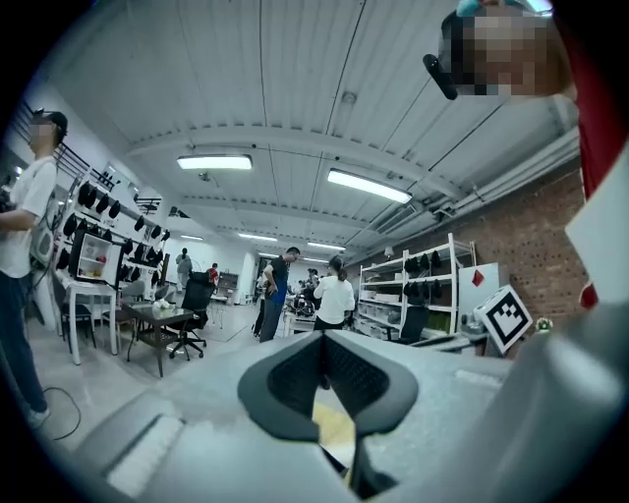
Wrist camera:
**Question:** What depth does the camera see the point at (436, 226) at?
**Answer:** about 236.4 cm

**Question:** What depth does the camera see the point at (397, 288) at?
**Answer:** about 325.7 cm

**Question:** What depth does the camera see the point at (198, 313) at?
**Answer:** about 154.3 cm

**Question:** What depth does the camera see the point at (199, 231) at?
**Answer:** about 410.9 cm

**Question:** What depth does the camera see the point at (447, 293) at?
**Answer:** about 191.2 cm

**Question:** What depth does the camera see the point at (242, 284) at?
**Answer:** about 455.1 cm

